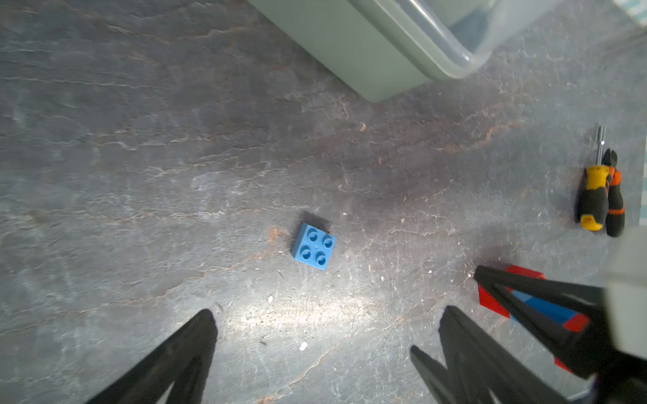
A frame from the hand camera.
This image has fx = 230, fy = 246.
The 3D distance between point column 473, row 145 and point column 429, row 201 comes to 10.5cm.
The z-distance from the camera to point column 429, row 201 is 28.4cm.
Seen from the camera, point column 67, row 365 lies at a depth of 16.5cm.
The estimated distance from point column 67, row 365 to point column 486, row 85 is 51.2cm.
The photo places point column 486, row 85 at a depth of 31.6cm.
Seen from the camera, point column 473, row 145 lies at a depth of 31.0cm.
